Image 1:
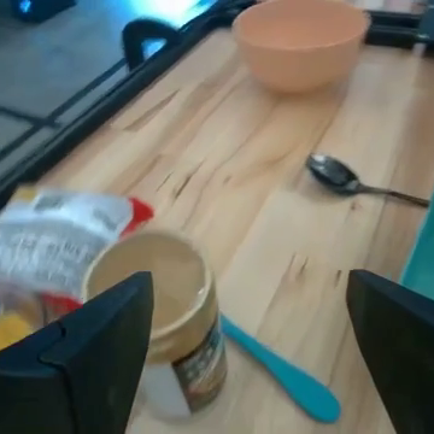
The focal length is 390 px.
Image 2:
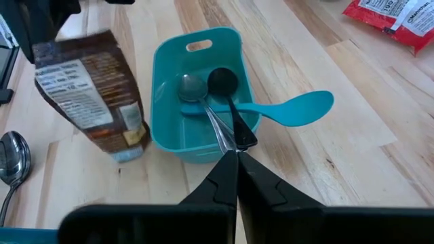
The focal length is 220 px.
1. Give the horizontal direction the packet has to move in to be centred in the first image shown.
right
